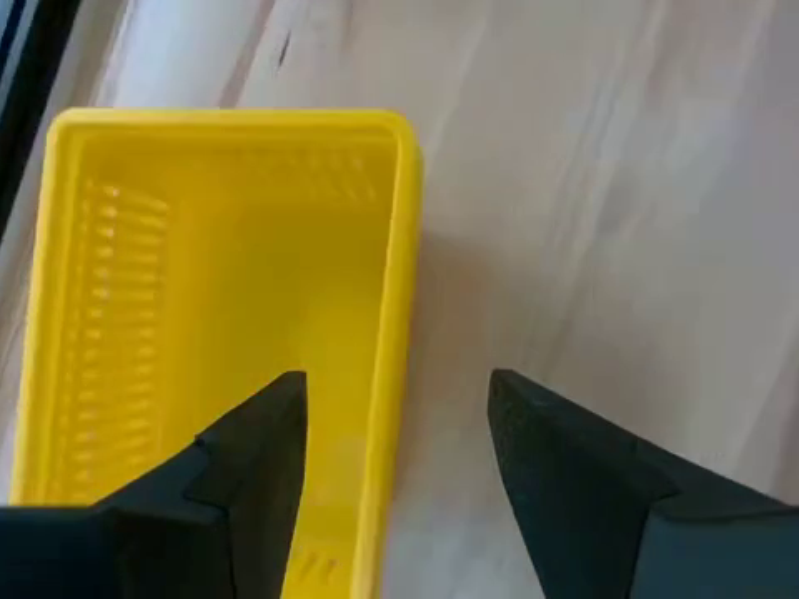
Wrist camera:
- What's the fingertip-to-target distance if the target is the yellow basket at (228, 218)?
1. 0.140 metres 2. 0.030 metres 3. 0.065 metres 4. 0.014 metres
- 1
